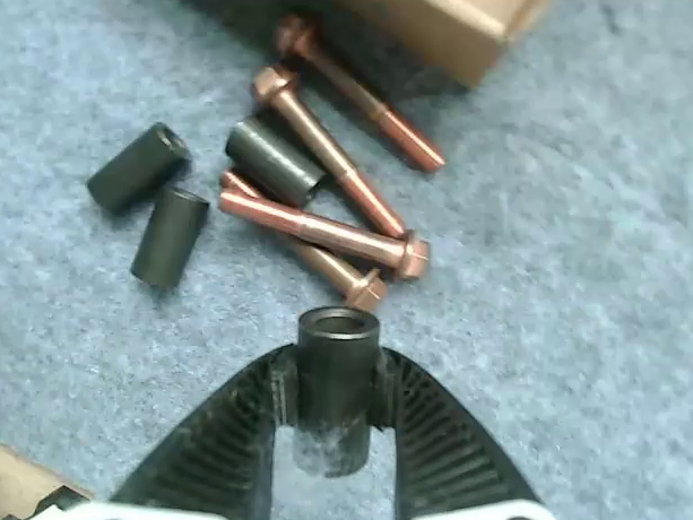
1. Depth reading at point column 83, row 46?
7.6 in.
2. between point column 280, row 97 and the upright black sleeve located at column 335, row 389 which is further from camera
Point column 280, row 97.
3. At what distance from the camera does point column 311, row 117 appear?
7.0 in.
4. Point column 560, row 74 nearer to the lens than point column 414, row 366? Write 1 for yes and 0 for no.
0
